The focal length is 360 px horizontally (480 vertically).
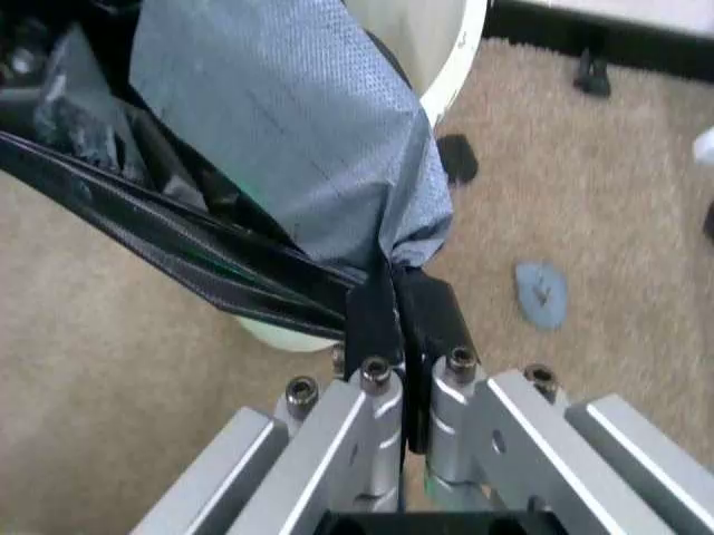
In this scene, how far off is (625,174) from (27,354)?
74.9cm

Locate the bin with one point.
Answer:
(446, 46)

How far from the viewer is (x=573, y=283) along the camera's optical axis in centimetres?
42.5

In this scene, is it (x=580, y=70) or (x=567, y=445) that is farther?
(x=580, y=70)

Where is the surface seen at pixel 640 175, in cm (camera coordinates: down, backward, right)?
(-9.3, -47.4, 38.2)

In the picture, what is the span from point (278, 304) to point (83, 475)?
0.364 meters

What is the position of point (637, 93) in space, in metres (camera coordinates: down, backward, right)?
(-0.192, -0.519, 0.414)

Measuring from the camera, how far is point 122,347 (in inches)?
16.00

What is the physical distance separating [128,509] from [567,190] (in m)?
0.571

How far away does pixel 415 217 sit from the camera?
0.394 ft

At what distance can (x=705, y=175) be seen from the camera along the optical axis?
473 millimetres

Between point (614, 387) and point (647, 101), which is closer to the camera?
point (614, 387)

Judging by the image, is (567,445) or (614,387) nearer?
(567,445)

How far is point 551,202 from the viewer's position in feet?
1.511

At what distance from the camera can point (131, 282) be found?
1.417ft

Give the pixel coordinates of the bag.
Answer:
(280, 134)

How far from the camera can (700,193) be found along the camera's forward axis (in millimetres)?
465

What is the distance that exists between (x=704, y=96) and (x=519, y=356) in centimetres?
43.2

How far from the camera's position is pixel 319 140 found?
4.58 inches
